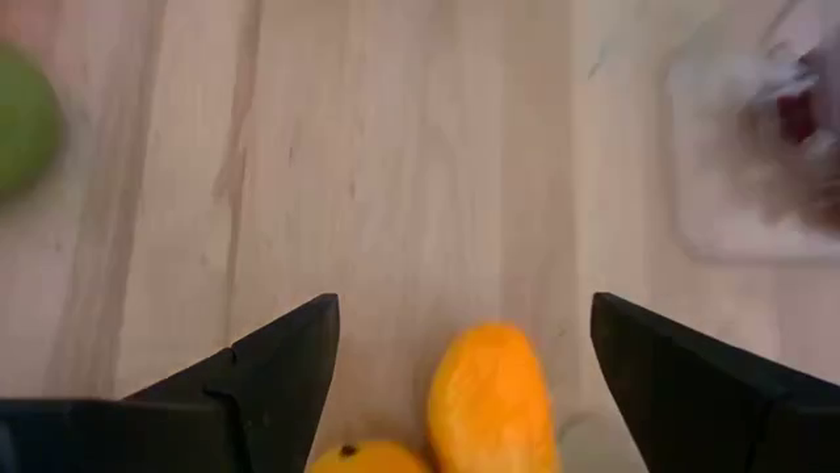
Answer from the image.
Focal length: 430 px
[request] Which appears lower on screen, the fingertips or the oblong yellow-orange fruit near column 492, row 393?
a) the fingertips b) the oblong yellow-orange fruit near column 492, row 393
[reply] b)
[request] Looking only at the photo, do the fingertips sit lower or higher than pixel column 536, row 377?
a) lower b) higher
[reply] b)
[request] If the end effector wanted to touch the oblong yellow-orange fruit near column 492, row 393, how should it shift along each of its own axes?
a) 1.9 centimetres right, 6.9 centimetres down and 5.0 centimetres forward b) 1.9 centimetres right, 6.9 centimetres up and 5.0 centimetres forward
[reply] a)
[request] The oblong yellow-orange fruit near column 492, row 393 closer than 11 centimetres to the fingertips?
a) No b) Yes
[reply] b)
